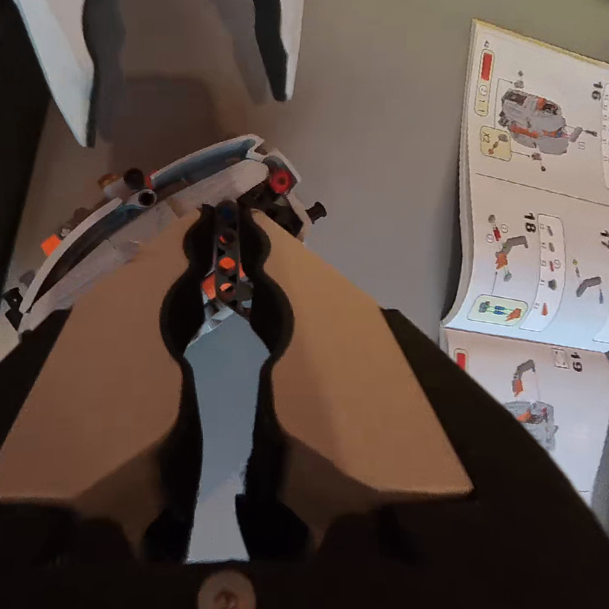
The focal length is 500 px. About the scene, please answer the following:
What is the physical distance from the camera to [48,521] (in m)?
0.06

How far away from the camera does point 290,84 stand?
0.18 metres

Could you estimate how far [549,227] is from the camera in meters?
0.31

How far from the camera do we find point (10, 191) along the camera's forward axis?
0.19 metres

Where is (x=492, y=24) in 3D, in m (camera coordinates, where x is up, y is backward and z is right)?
(0.170, -0.302, 0.110)

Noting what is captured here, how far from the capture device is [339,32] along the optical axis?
0.856 feet

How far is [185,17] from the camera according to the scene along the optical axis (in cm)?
22.6

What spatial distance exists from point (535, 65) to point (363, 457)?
0.32m

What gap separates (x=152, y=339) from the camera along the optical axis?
87mm

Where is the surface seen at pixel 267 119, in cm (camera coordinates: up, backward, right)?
(9.6, -24.7, -2.1)

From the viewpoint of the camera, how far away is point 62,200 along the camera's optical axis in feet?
0.68

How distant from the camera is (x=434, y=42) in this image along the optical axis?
0.29 m

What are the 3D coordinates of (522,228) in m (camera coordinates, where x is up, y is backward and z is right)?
(0.045, -0.297, 0.119)
